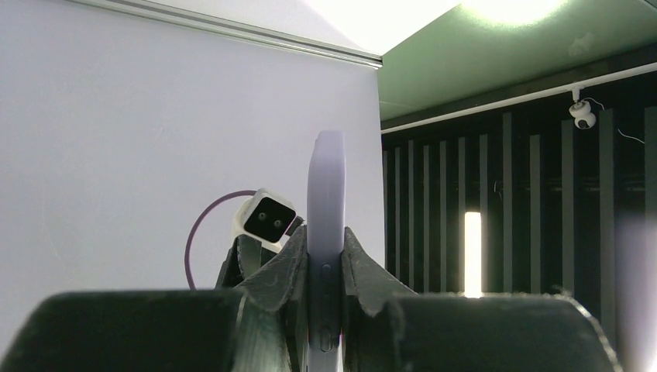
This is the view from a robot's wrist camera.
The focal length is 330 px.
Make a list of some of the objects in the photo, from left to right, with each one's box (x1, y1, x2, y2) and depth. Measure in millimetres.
1. white tube light: [463, 212, 482, 298], 2085 mm
2. white security camera: [569, 101, 597, 129], 1526 mm

